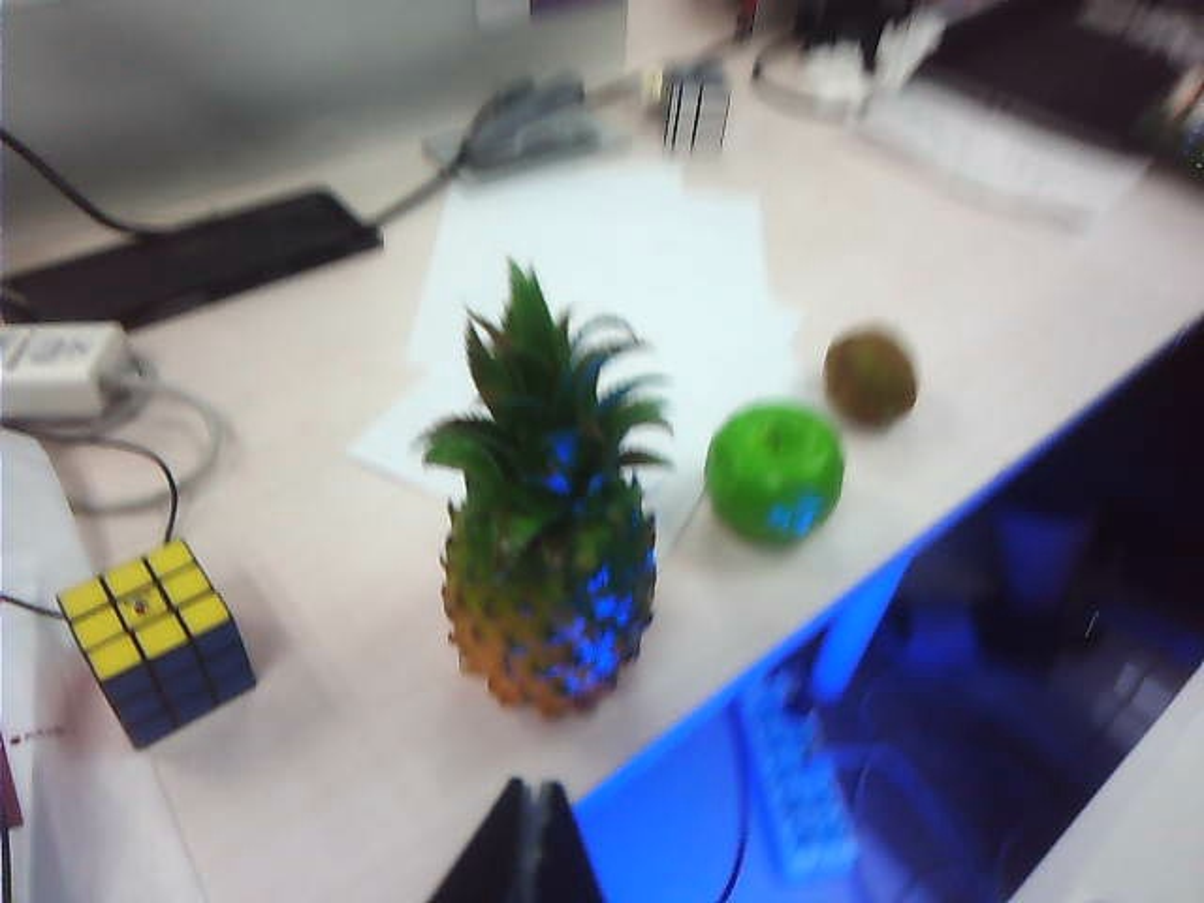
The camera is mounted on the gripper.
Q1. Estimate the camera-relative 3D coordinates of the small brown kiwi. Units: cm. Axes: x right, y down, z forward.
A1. (16.3, -5.6, 55.8)

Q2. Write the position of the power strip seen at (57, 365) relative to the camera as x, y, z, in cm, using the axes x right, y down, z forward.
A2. (-33.1, -5.2, 50.7)

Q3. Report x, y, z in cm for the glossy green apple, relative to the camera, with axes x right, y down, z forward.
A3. (8.6, 0.3, 46.7)

